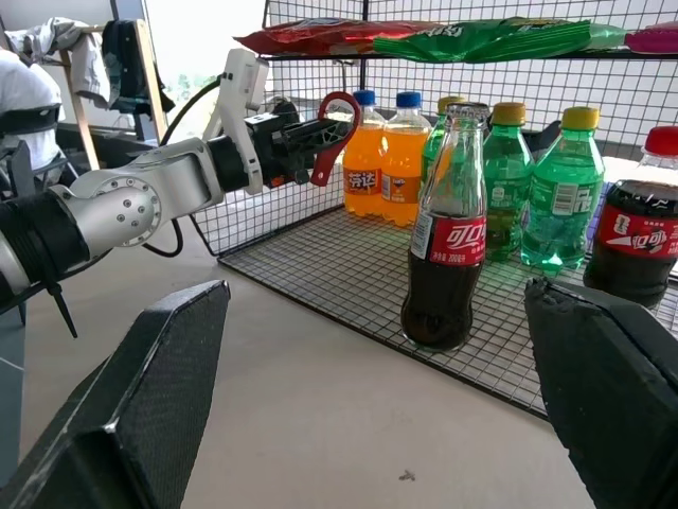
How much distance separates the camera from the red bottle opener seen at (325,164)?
Looks like 16.1 inches.
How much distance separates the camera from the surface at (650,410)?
Looks like 2.4 inches.
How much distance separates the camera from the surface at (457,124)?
Looks like 11.1 inches.
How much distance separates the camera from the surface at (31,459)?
Looks like 2.1 inches.
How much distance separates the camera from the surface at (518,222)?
Looks like 16.9 inches.
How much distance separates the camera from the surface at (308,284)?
Looks like 15.7 inches.
